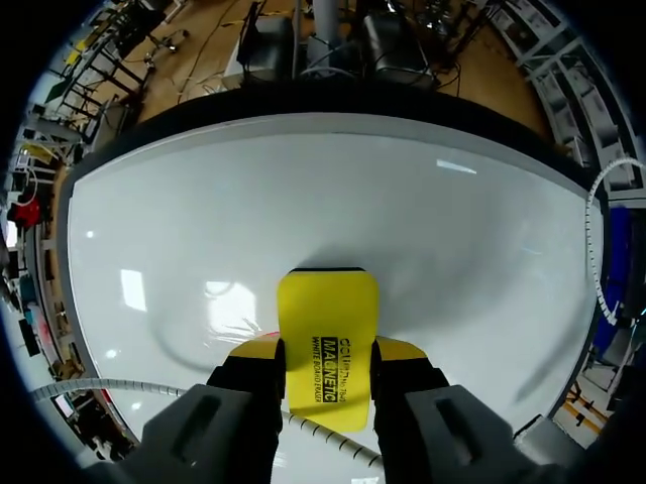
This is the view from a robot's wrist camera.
The estimated distance from the eraser at (328, 318) to the whiteboard at (464, 232) is 10.6cm.
The estimated distance from point (220, 142) to point (401, 164) is 12.3cm.
The estimated distance from point (346, 160) to point (420, 166) is 4.8cm.
